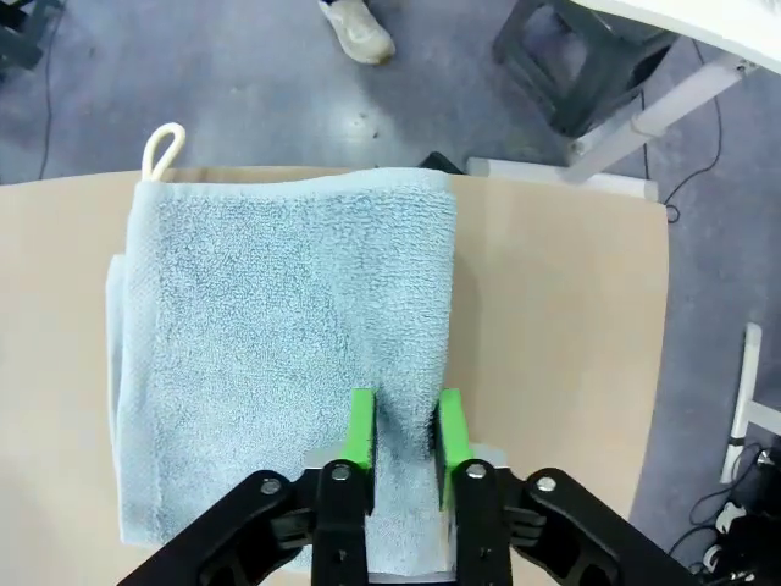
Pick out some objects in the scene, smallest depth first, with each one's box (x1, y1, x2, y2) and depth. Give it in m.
dark gray plastic stool: [493, 0, 678, 138]; 0.662 m
white shoe: [319, 0, 395, 65]; 0.976 m

